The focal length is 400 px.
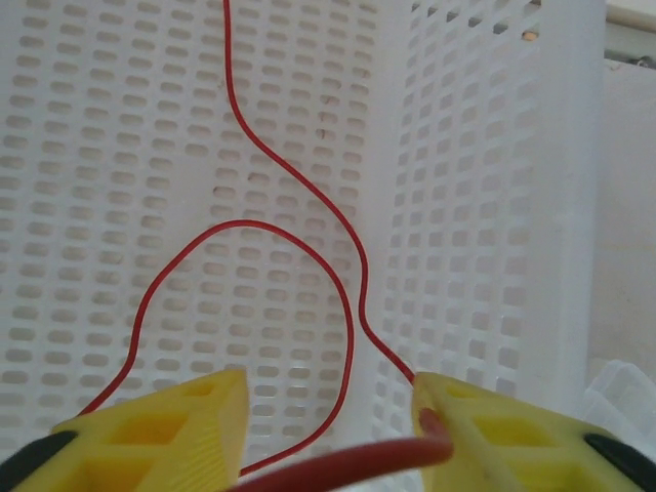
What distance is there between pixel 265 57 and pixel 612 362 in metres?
0.26

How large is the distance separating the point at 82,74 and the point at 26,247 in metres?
0.08

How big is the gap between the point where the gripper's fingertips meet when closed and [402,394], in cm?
9.7

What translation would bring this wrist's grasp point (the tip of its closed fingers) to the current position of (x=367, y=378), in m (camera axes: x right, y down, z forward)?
(0.019, 0.032, 0.105)

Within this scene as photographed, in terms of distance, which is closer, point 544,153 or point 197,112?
point 544,153

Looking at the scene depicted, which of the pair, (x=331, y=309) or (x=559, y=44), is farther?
(x=331, y=309)

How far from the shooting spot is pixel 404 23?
0.693 ft

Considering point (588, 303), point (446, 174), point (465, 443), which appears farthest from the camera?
point (446, 174)

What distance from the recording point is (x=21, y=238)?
0.18m

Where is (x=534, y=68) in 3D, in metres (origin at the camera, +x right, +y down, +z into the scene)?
(0.072, -0.061, 0.138)

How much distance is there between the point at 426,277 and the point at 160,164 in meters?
0.14

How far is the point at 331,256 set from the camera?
20.6cm

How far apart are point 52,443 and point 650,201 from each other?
0.33 m

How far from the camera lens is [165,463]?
57 millimetres

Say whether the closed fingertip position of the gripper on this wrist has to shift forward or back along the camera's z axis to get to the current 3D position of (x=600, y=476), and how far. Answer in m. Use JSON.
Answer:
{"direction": "back", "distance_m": 0.039}

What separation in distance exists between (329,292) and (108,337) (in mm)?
106

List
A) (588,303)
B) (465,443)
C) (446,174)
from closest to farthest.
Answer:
(465,443), (588,303), (446,174)

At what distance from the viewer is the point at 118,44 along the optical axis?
0.19 meters

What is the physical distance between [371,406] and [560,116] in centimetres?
14.7

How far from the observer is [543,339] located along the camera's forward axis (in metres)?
0.12

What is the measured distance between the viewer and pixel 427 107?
190 millimetres

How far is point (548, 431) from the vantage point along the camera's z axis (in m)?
0.07

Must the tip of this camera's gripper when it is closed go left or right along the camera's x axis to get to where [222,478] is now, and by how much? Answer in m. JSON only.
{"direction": "left", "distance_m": 0.021}

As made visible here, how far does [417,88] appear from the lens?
199mm

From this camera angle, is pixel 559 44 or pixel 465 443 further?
pixel 559 44

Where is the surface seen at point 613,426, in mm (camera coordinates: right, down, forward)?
(164, 103, 228)

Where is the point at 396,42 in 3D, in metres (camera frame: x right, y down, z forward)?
(0.037, -0.108, 0.213)
